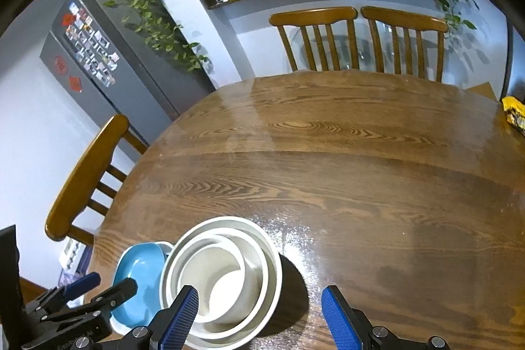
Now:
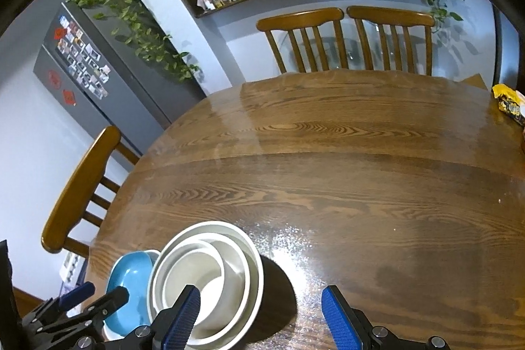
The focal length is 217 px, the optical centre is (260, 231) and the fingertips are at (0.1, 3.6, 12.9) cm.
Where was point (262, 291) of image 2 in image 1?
[280, 287]
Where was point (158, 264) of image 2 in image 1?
[172, 257]
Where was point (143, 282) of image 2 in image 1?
[153, 273]
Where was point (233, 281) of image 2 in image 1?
[250, 276]
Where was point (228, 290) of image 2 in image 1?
[247, 285]
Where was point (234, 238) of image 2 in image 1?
[251, 234]
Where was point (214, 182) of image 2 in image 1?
[226, 176]
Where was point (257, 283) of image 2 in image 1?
[275, 279]
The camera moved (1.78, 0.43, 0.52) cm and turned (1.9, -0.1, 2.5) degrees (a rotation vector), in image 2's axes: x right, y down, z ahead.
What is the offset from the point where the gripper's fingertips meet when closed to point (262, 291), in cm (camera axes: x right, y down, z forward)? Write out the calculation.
Match in image 1: (280, 287)
Lens distortion: small
Without the rotation = (280, 287) rotated by (-1.9, 0.1, -2.5) degrees = (283, 294)
Disparity in x = 283 - 262 = 21 px
Pixels from centre = 283 - 260 = 23 px
Depth = (focal length × move right - pixels from centre × move ahead) / disparity = (217 × 1.78 - 23 × 0.52) / 21 = (386.26 - 11.96) / 21 = 374.3 / 21 = 17.8 cm
Right of the camera ≈ 0.1 cm
Down from the camera ≈ 5.1 cm
From the fingertips = (right, down, depth) - fingertips = (0.1, 5.1, 17.8) - (0.1, 3.6, 12.9) = (0.0, 1.5, 4.9) cm
Between the fingers? no
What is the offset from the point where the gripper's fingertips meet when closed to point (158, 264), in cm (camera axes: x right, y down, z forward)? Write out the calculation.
Match in image 1: (172, 257)
Lens distortion: too large to triangulate
Depth ≈ 22.8 cm
Right of the camera ≈ -11.8 cm
Down from the camera ≈ 3.8 cm
From the fingertips = (right, down, depth) - fingertips = (-11.8, 3.8, 22.8) - (0.1, 3.6, 12.9) = (-11.9, 0.2, 9.9) cm
Between the fingers? no
